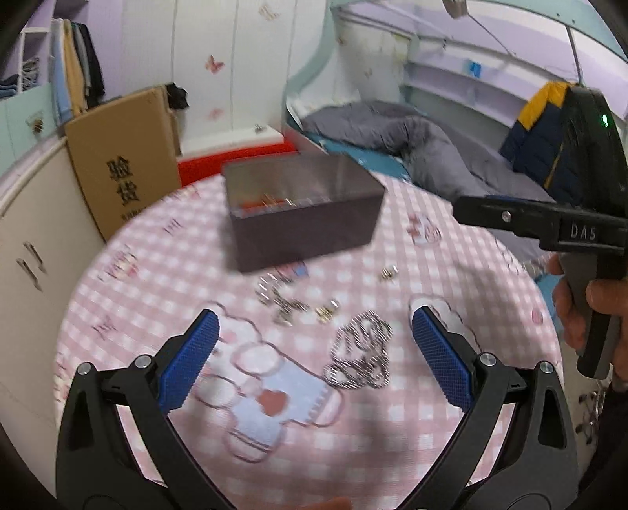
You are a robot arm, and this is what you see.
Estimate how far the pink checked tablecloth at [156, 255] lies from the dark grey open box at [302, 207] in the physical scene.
Looks like 6.6 inches.
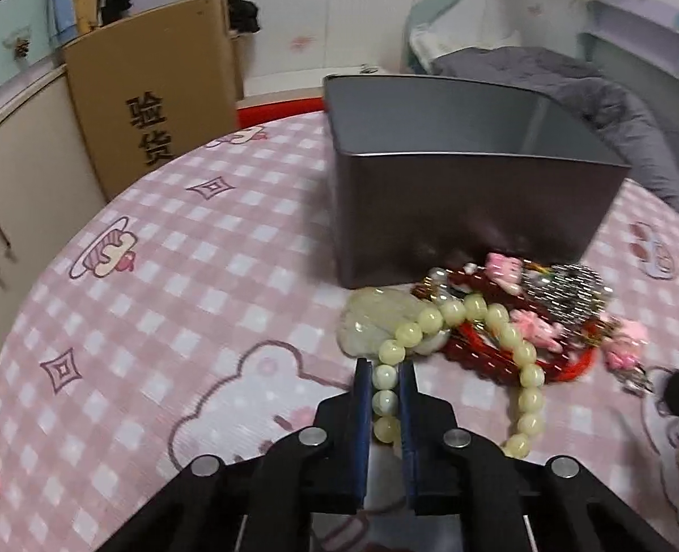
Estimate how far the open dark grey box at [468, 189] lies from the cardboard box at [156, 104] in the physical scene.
Looks like 37.1 inches.
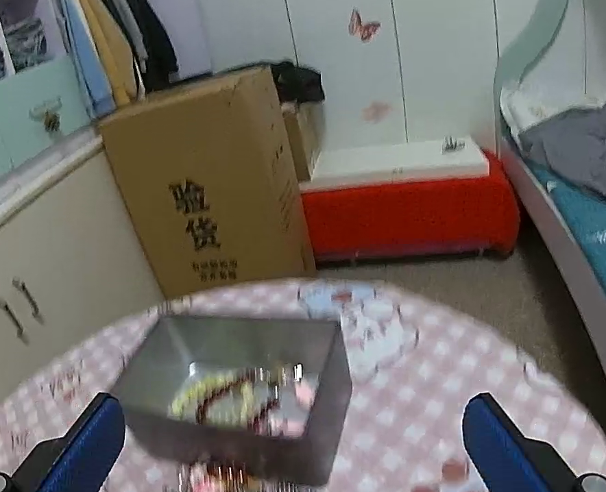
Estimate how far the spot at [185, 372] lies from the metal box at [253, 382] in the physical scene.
Looks like 2.4 inches.
